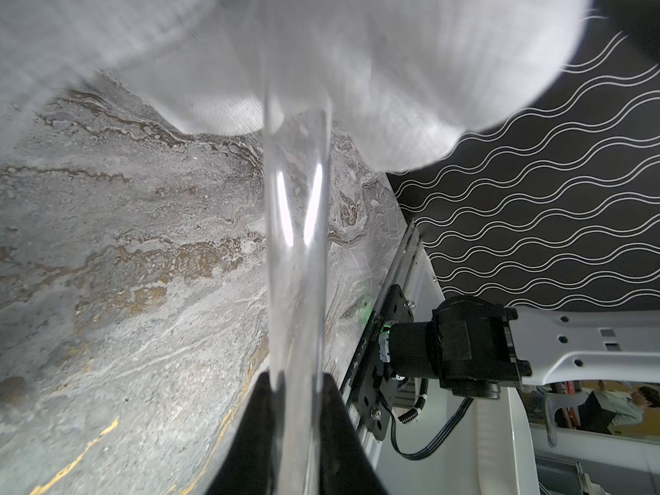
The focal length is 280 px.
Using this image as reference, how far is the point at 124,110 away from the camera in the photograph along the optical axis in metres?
0.170

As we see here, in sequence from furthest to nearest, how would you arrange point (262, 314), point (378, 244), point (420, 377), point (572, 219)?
point (572, 219)
point (378, 244)
point (420, 377)
point (262, 314)

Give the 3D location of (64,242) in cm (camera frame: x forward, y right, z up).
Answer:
(13.5, -14.4, 0.2)

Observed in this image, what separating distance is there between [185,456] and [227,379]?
1.83 inches

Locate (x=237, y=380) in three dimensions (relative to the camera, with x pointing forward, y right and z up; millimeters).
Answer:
(207, -71, -94)

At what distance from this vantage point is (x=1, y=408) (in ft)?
0.358

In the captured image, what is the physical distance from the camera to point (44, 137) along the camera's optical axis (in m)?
0.134

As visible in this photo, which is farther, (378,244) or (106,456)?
(378,244)

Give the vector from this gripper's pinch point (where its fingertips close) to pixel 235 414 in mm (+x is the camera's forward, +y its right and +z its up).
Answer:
(104, -59, -68)

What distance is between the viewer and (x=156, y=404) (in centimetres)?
15.9

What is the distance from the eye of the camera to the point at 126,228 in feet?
0.527

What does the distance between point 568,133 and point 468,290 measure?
0.318 metres

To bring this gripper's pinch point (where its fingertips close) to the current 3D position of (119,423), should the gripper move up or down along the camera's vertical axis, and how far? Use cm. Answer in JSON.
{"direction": "down", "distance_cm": 4.4}

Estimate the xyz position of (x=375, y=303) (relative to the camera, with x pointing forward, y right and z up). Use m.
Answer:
(0.409, 0.062, -0.074)

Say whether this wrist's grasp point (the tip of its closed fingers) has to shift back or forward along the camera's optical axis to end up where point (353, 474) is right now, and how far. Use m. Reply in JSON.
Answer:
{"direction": "back", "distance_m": 0.036}

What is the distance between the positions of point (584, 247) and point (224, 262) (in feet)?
1.942

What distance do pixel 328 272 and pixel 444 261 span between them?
1.306ft

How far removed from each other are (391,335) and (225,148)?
289mm

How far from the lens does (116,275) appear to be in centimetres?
15.3

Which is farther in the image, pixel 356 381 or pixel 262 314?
pixel 356 381

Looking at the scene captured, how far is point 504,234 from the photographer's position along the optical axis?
0.560m

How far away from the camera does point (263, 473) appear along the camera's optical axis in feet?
0.203

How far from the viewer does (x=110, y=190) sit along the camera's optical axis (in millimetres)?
157

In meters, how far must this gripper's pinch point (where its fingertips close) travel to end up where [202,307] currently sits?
0.128

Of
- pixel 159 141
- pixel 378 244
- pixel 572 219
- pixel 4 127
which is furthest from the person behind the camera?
pixel 572 219

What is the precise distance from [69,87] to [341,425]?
22.1 centimetres
